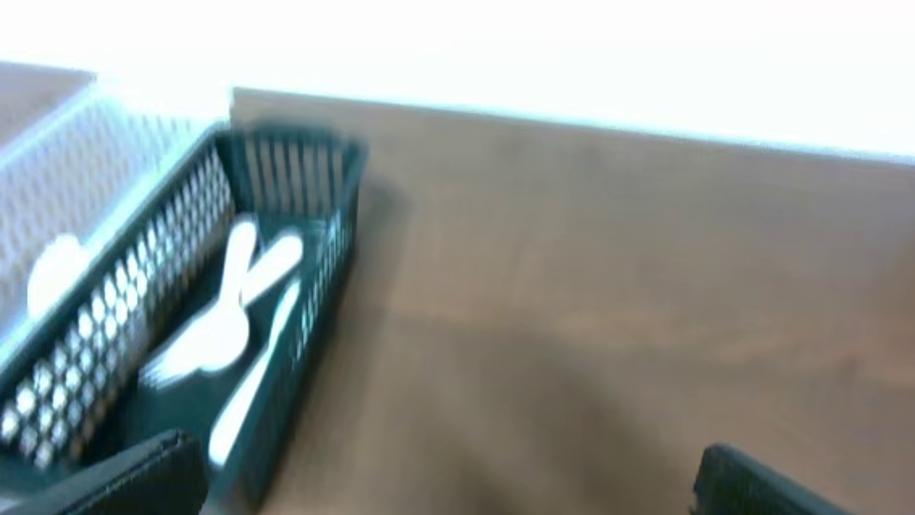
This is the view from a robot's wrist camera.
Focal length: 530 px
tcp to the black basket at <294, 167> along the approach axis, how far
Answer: Around 13.7in
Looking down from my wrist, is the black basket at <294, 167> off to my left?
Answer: Yep
